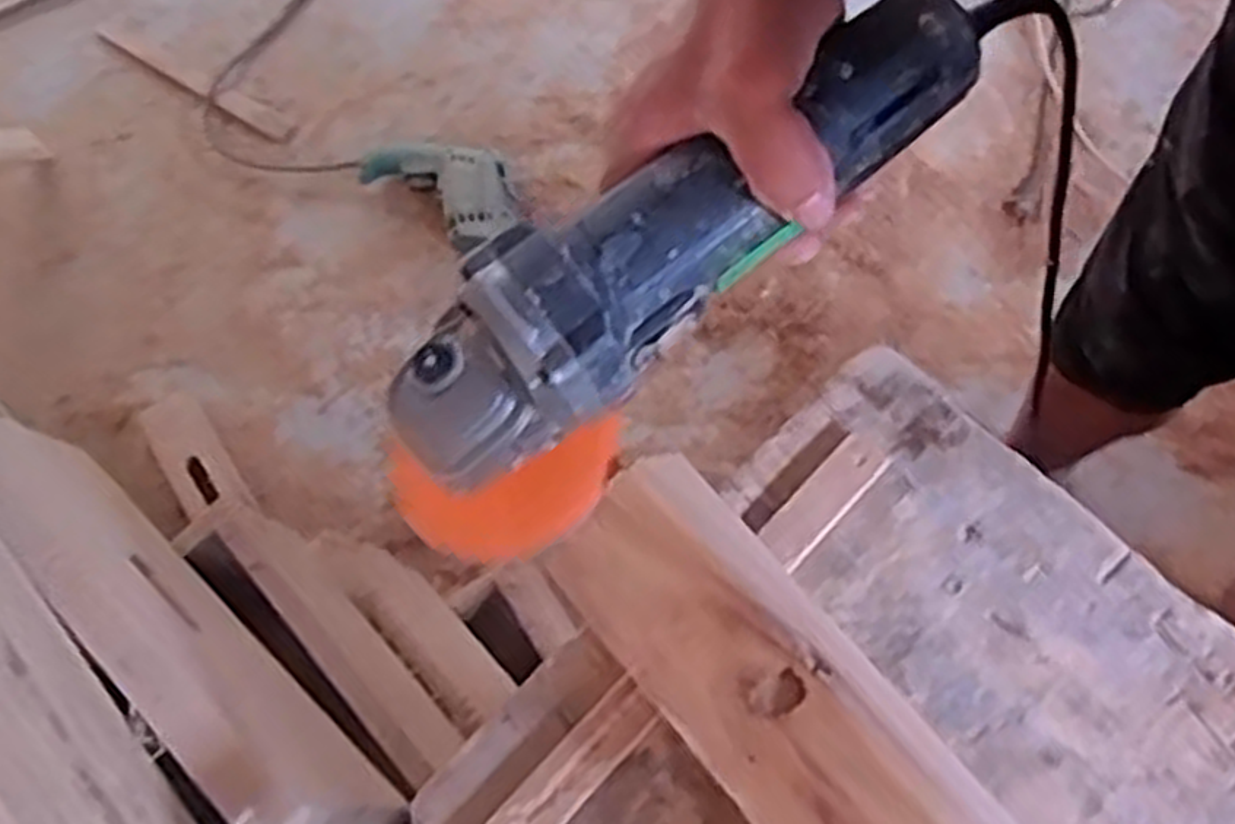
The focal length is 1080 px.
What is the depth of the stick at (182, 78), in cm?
153.7
